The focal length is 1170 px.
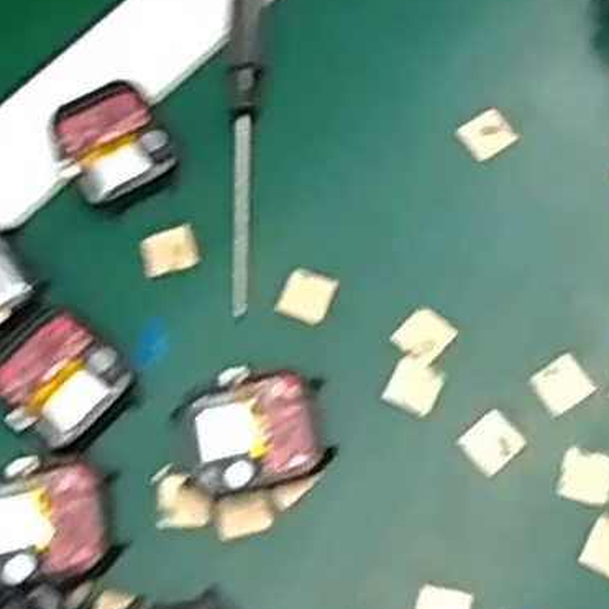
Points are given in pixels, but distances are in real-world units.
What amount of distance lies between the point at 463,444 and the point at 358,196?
94mm

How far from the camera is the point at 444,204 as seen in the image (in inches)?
16.05

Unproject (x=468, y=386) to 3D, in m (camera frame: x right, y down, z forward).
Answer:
(0.054, 0.027, 0.386)

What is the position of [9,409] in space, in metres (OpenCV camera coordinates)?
(-0.096, 0.034, 0.389)

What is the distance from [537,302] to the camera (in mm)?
393

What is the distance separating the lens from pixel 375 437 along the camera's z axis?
0.381 meters

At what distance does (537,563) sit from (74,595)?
141 mm

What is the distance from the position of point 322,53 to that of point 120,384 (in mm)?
138

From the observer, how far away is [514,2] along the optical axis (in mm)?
437

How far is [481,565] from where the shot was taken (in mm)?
367

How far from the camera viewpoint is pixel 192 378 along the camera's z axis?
394 mm

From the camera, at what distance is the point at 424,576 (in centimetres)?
36.7

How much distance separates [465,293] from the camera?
397mm

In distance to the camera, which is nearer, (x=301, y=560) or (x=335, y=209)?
(x=301, y=560)

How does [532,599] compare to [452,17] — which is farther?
[452,17]

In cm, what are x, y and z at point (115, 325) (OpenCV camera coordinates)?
(-6.4, 0.7, 40.3)

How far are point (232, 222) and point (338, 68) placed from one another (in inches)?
2.72

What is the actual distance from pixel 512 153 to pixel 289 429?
12.7 cm

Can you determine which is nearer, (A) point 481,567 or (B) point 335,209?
(A) point 481,567

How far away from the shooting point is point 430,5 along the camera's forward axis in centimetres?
43.2

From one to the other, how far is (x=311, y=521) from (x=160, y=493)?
4.9 centimetres
